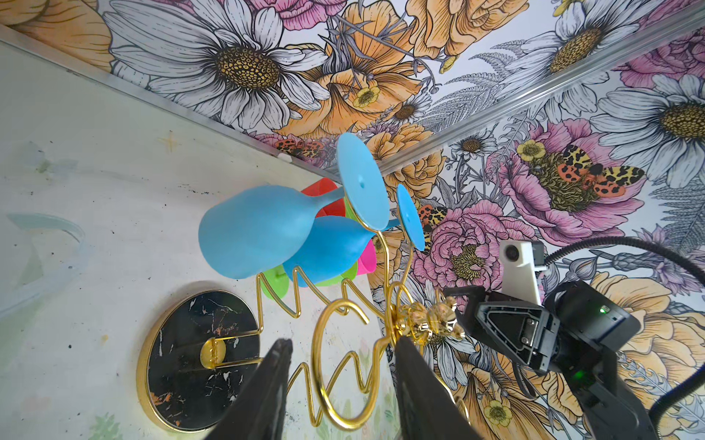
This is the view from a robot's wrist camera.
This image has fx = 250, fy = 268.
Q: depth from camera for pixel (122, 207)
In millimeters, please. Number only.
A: 316
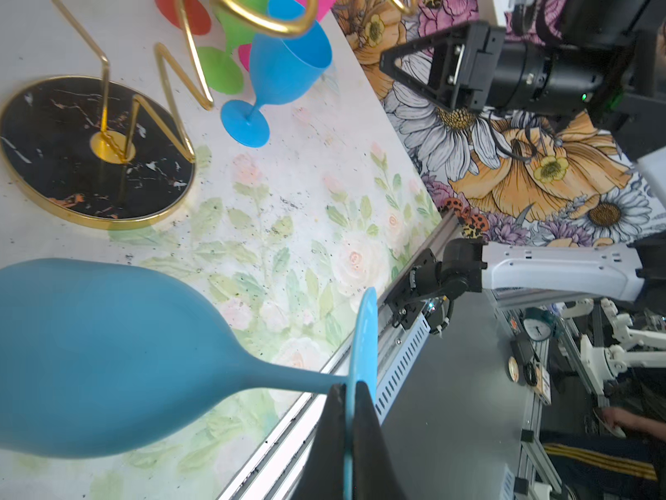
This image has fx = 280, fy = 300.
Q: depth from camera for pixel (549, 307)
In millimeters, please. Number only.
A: 901
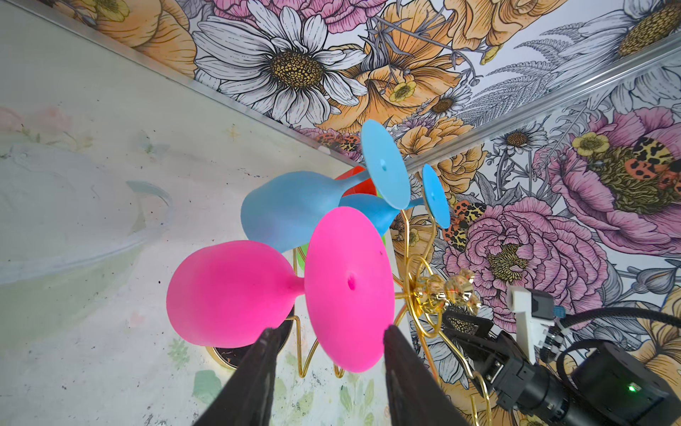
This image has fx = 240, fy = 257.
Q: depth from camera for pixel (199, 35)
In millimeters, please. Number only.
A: 390
